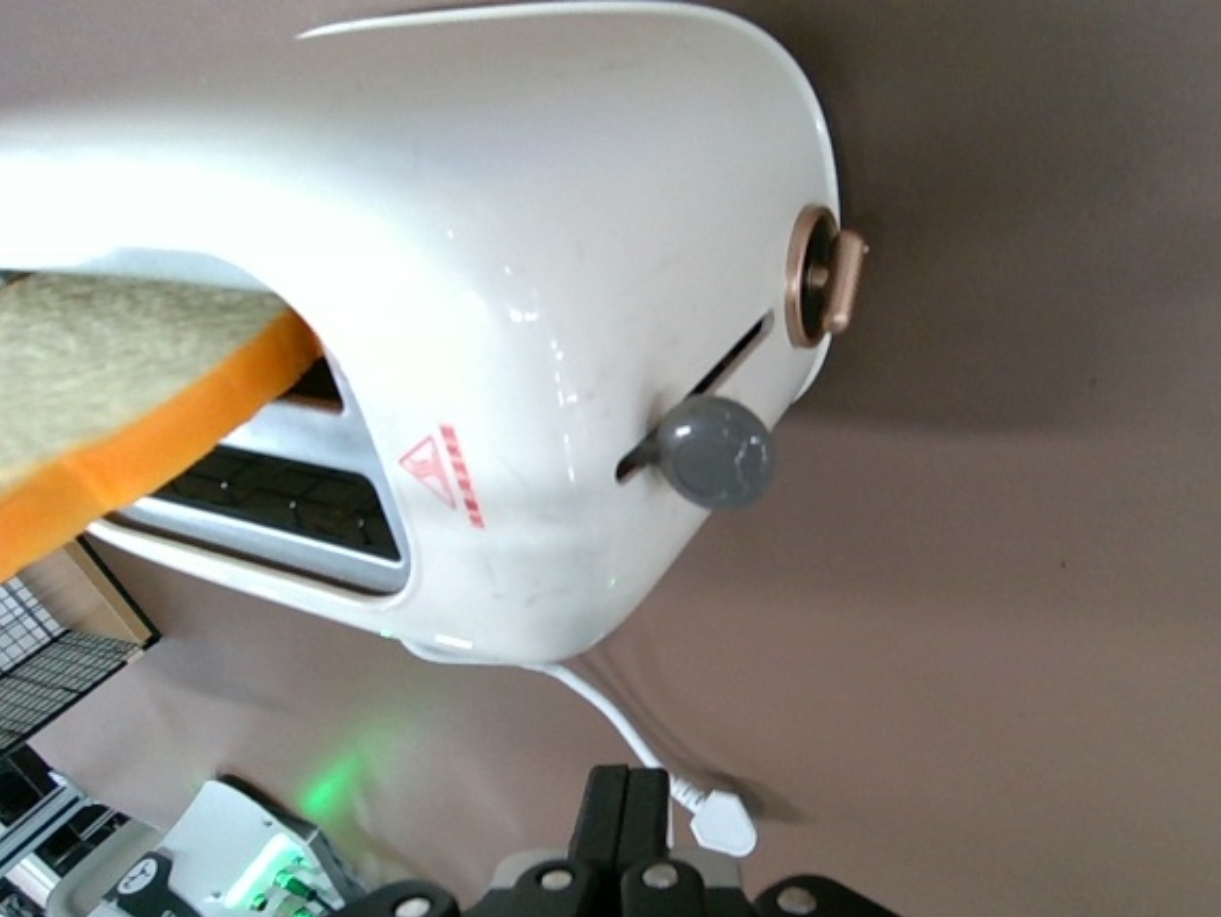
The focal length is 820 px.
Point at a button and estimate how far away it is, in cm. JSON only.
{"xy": [713, 449], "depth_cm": 15.1}
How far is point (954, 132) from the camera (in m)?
0.235
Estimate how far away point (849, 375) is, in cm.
29.3
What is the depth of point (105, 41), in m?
0.355
